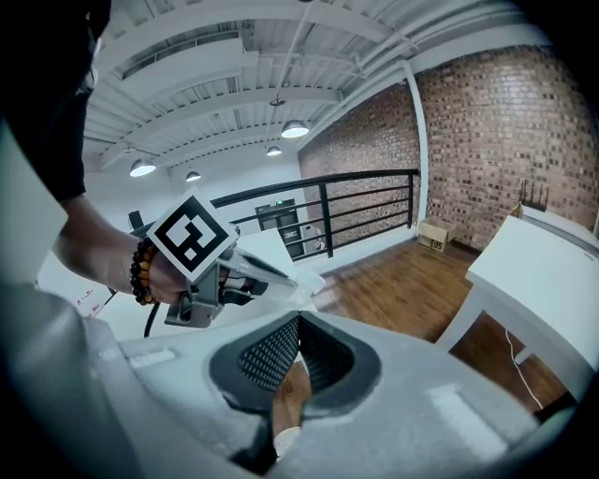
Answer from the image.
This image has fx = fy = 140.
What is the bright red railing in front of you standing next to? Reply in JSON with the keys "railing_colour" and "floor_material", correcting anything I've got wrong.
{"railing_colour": "black, not bright red", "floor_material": "wood"}

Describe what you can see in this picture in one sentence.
A fisheye view over a gripper's dark textured fingers shows a person's arm with a beaded bracelet beside a handheld device bearing a black-and-white square marker, in a room with white tables, a wooden floor, a dark railing and a brick wall.

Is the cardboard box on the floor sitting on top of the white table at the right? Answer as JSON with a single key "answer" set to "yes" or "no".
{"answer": "no"}

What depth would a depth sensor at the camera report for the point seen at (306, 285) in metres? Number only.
0.23

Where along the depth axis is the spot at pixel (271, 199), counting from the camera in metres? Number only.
6.01

